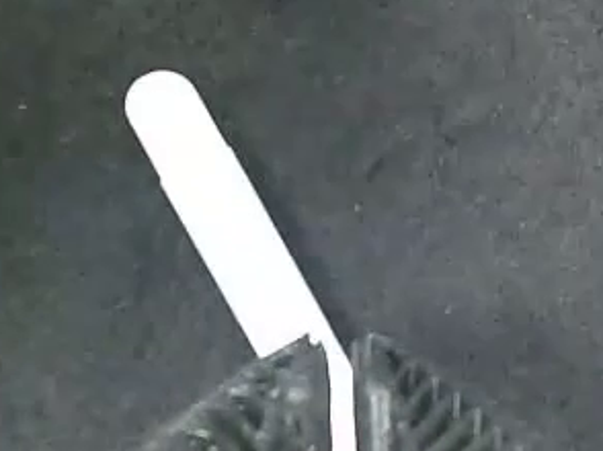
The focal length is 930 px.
point-to-point distance the slim white pen at pixel (220, 212)–pixel (177, 386) = 30 mm
point-to-point distance pixel (37, 255)–pixel (435, 265) = 67 mm
point-to-point distance pixel (569, 244)–pixel (359, 83) = 48 mm
point-to-point distance pixel (423, 421)–pixel (542, 337) = 59 mm
